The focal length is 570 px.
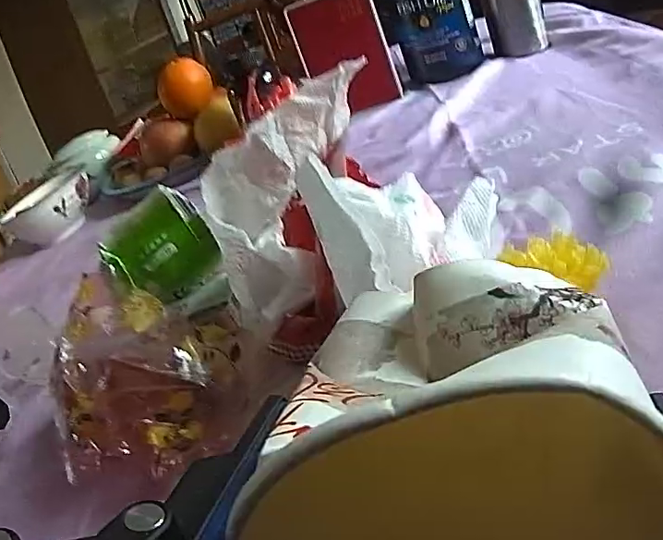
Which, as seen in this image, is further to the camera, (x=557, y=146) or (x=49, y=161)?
(x=49, y=161)

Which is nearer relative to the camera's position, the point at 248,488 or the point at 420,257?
the point at 248,488

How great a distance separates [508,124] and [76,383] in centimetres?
36.0

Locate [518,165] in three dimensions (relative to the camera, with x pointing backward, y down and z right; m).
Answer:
(-0.360, -0.070, 0.123)

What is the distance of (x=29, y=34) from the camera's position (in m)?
2.211

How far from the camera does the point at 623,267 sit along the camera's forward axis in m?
0.230

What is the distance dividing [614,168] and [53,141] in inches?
106.11

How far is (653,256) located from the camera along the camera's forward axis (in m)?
0.227

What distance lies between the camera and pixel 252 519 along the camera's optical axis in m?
0.078

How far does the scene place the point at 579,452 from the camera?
70 mm

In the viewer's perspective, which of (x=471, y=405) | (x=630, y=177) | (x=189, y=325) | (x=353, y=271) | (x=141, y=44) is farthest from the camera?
(x=141, y=44)

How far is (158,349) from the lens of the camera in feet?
0.780

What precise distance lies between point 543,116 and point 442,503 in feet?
1.330

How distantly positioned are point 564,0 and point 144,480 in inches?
80.65

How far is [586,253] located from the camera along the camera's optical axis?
18.7 cm

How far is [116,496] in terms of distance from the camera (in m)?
0.242

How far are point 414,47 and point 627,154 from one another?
1.163 feet

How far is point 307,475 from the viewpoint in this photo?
7.6 centimetres

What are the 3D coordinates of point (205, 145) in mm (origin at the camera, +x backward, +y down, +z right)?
(-671, -147, -157)

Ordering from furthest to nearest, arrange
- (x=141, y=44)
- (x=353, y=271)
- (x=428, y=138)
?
1. (x=141, y=44)
2. (x=428, y=138)
3. (x=353, y=271)

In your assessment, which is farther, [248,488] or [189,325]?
[189,325]

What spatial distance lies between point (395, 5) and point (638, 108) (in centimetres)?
32.8

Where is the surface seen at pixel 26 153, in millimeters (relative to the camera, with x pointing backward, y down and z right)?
(-2472, -536, -1535)
